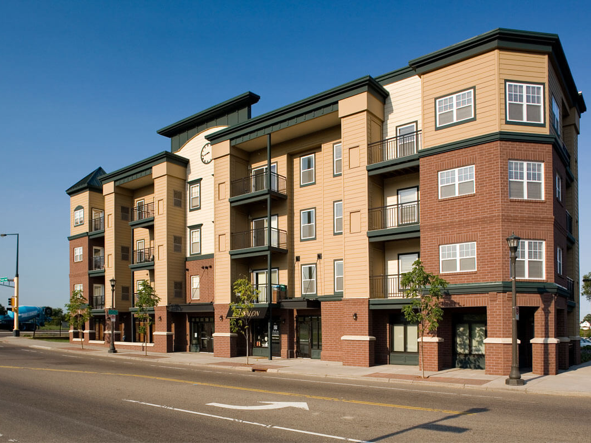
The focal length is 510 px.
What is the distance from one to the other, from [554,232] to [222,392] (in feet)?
50.4

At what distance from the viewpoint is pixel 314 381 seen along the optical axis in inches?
775

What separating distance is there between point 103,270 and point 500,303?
1314 inches

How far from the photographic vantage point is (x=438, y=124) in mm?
23541

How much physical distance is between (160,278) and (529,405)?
27.9 metres

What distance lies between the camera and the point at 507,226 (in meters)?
21.2

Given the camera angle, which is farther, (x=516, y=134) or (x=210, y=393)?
(x=516, y=134)

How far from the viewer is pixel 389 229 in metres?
24.6

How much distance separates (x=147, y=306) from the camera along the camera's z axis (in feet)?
114

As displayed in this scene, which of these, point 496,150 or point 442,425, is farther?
point 496,150

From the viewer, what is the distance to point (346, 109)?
26.6 m

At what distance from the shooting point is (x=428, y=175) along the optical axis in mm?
23521

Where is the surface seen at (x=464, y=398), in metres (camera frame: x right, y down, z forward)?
(4.98, 5.21, 15.04)

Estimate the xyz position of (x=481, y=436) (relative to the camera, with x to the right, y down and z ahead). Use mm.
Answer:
(3611, 4188, 9935)

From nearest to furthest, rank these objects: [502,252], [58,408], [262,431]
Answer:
1. [262,431]
2. [58,408]
3. [502,252]

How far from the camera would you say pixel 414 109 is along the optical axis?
25712 mm

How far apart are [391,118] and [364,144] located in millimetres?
2298

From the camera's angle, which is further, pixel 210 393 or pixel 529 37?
pixel 529 37

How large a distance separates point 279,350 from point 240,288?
5.08m

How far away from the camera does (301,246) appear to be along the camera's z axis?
100 ft

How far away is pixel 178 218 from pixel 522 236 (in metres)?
24.1

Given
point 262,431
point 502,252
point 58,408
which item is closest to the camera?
point 262,431

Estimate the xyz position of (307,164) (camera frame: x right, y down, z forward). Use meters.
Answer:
(0.70, -3.44, 30.85)
